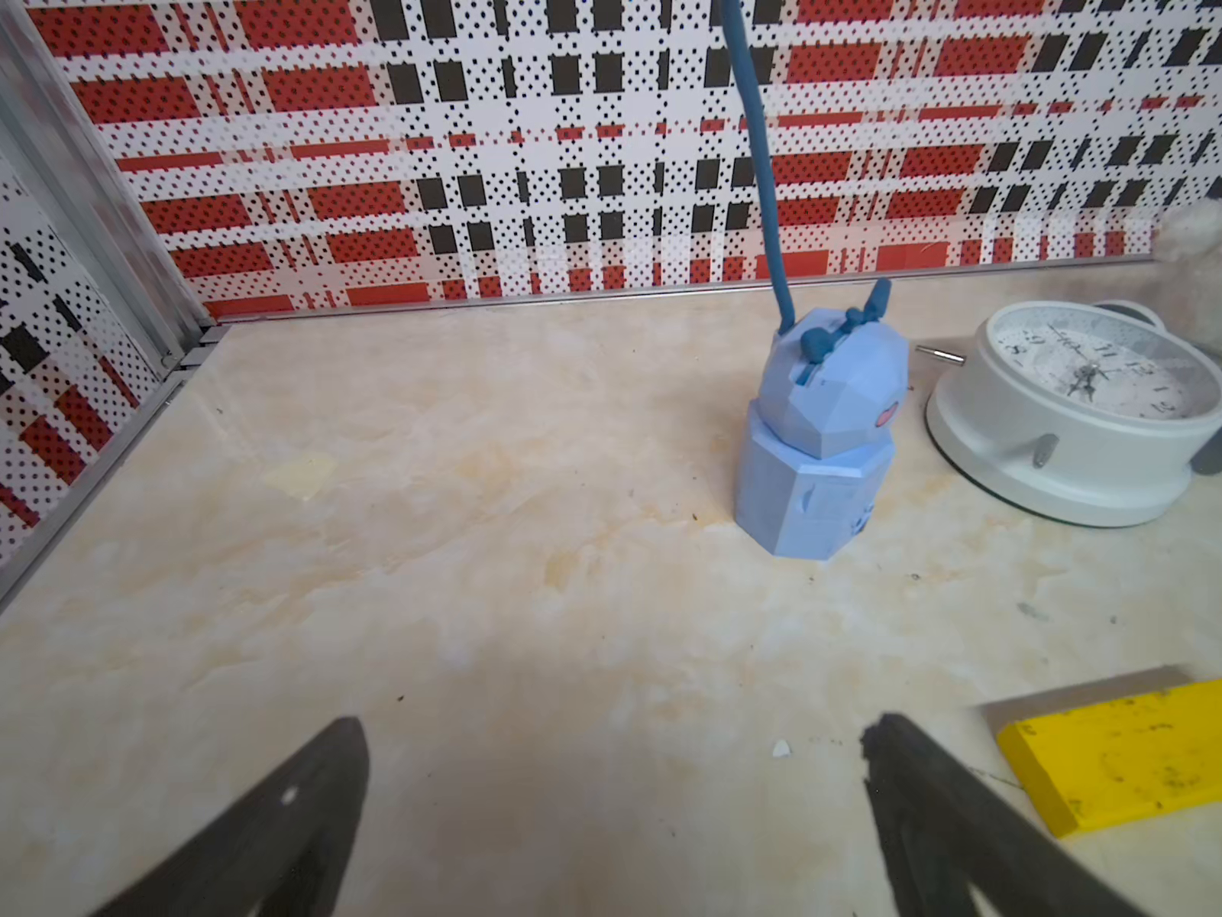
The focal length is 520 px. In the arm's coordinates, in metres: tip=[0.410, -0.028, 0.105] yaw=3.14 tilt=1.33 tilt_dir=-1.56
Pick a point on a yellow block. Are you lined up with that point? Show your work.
Yellow block: at (1145, 756)
Going straight down, the gripper lands at: (629, 882)
Gap right in the image ~ 0.164 m
Gap up in the image ~ 0.025 m
Image right, in the arm's axes = (cos(yaw), sin(yaw)) = (cos(3.14), sin(3.14)) = (-1.000, 0.002)
Image up, in the arm's axes = (-sin(yaw), cos(yaw)) = (-0.002, -1.000)
Move = gap right * image right + gap up * image up = 0.164 * (-1.000, 0.002) + 0.025 * (-0.002, -1.000) = (-0.164, -0.025) m
Target = tip + move = (0.410, -0.028) + (-0.164, -0.025) = (0.246, -0.053) m
Length of the move = sqrt((-0.164)**2 + (-0.025)**2) = 0.166 m
Lined up (within 0.02 m)? 0.166 >= 0.02, so no
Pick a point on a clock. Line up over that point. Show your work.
Clock: at (1078, 409)
Going straight down, the gripper lands at: (629, 882)
Gap right in the image ~ 0.198 m
Gap up in the image ~ 0.140 m
Image right, in the arm's axes = (cos(yaw), sin(yaw)) = (cos(3.14), sin(3.14)) = (-1.000, 0.002)
Image up, in the arm's axes = (-sin(yaw), cos(yaw)) = (-0.002, -1.000)
Move = gap right * image right + gap up * image up = 0.198 * (-1.000, 0.002) + 0.140 * (-0.002, -1.000) = (-0.198, -0.140) m
Target = tip + move = (0.410, -0.028) + (-0.198, -0.140) = (0.212, -0.168) m
Length of the move = sqrt((-0.198)**2 + (-0.140)**2) = 0.242 m
Lined up already (within 0.02 m)? 0.242 >= 0.02, so no
